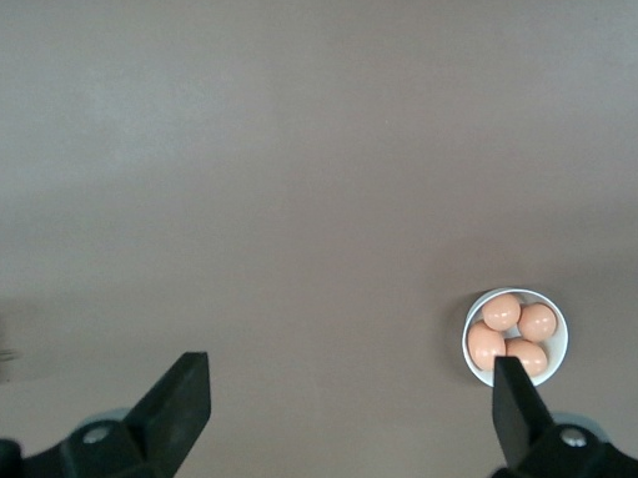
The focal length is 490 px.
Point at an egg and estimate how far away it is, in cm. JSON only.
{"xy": [486, 343], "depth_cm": 53.1}
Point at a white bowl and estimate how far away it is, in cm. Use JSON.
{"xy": [554, 345], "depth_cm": 53.9}
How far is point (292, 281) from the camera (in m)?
0.57
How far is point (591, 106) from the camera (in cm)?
55.1
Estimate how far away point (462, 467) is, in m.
0.59
